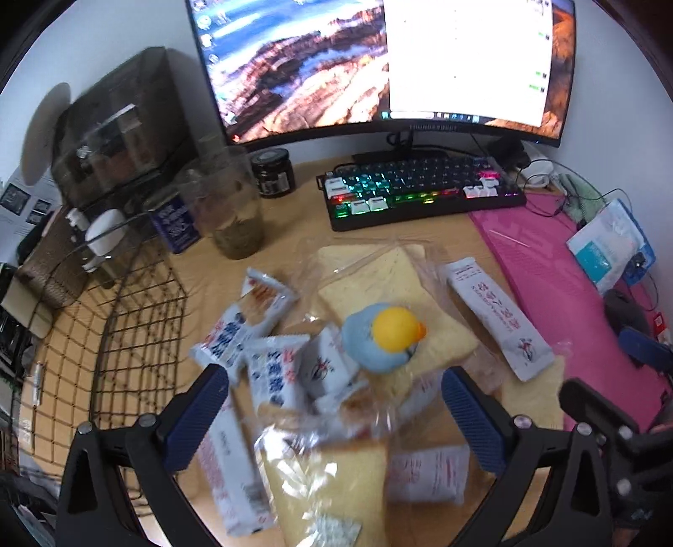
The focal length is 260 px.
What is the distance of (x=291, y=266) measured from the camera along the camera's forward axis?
0.29 m

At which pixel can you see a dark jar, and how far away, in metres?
(274, 173), 0.355 metres

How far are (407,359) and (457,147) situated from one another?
500mm

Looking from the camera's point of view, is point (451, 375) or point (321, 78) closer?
point (451, 375)

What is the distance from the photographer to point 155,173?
29.2cm

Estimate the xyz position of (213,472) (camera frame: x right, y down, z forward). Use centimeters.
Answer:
(-9.6, 15.0, 15.1)

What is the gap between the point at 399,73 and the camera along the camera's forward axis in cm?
22.5

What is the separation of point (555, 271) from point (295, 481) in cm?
35.9

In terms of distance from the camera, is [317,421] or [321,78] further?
[321,78]

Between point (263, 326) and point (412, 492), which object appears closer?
point (412, 492)

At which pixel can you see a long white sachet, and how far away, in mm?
(496, 320), 197 mm

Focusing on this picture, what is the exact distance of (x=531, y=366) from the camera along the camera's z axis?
162 millimetres

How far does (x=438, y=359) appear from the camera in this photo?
0.534ft

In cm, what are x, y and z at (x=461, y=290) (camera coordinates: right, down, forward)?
(12.7, 0.4, 23.4)

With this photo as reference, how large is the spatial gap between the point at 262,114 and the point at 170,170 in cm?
18.2

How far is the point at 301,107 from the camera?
0.26m

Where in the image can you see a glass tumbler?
[236,211]

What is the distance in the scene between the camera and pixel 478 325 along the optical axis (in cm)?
21.8

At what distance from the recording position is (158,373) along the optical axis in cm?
22.2

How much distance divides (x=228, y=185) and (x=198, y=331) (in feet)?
0.52

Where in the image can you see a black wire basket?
(126, 328)
